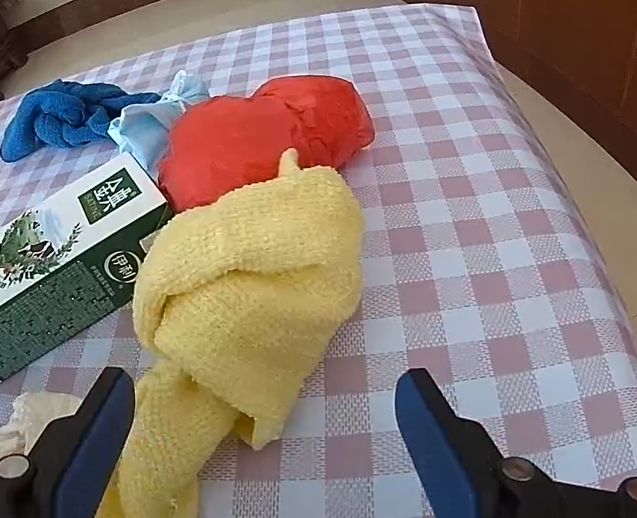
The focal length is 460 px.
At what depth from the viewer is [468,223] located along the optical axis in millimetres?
189

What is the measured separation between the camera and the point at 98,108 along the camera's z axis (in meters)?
0.274

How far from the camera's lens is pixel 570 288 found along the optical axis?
0.159 meters

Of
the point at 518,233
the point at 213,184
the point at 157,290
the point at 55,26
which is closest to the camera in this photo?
the point at 157,290

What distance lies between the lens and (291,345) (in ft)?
0.431

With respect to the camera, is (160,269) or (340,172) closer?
(160,269)

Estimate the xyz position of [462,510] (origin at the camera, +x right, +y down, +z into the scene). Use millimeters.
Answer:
(27, 45, 72)

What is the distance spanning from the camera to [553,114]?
3.229 ft

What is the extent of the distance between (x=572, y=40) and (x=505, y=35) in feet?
0.905

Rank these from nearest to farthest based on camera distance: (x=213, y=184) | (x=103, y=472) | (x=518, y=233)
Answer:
(x=103, y=472), (x=213, y=184), (x=518, y=233)

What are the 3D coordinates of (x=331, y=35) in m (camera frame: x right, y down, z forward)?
(0.014, -0.179, 0.338)

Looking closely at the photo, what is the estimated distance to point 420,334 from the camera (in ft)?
0.522

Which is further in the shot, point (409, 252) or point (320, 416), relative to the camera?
point (409, 252)

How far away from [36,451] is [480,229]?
0.176 m

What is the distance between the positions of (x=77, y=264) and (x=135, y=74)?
10.31 inches

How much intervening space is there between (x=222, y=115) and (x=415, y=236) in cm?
9.4

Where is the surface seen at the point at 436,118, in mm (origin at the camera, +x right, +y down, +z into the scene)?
(67, -77, 242)

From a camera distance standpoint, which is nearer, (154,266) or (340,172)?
(154,266)

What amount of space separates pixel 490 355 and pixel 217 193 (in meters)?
0.112

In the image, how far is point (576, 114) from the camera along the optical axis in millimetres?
927

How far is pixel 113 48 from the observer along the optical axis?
5.636ft

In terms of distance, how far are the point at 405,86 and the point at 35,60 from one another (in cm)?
244.2

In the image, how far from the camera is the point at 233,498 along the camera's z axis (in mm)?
129
